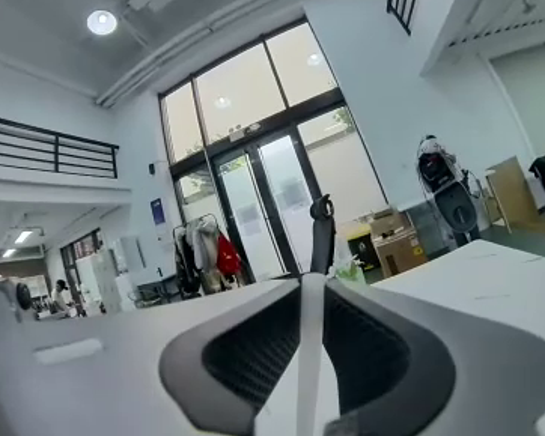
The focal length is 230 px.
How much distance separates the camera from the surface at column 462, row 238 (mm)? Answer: Approximately 1795 mm.
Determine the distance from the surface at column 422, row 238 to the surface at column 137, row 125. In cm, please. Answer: I get 550.1 cm.
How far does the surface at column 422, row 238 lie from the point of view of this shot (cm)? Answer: Around 239.7 cm.
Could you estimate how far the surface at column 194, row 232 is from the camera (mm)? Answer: It's about 3536 mm away.
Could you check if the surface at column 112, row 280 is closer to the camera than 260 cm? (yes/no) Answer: no
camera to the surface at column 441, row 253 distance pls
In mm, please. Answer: Estimated at 2251 mm.
